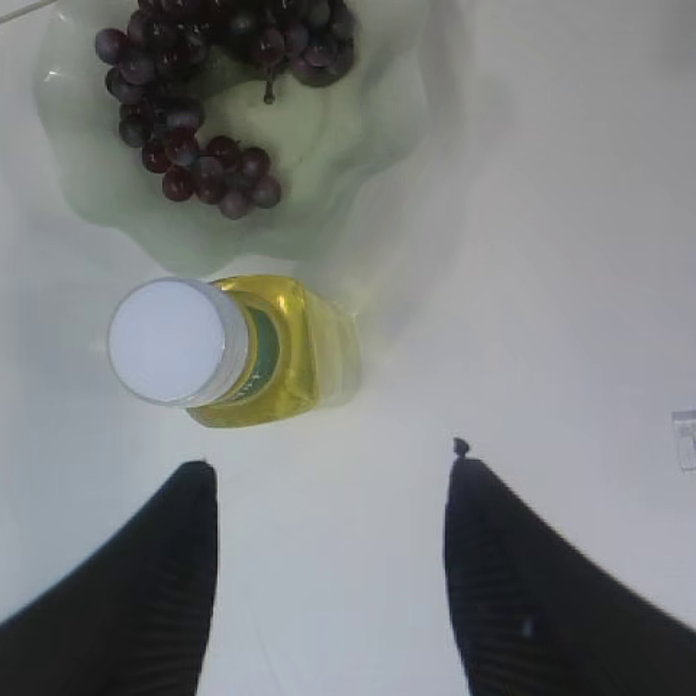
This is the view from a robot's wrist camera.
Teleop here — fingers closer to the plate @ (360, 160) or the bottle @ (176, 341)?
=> the bottle
